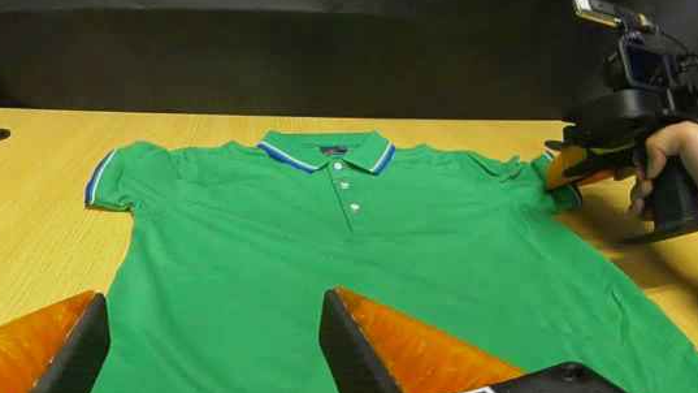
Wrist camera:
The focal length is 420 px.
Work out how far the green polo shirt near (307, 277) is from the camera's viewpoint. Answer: 291 mm
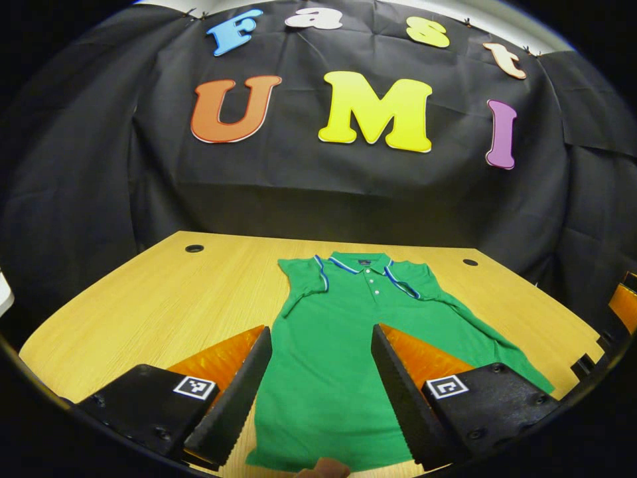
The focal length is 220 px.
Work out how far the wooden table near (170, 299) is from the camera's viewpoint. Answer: 294 mm
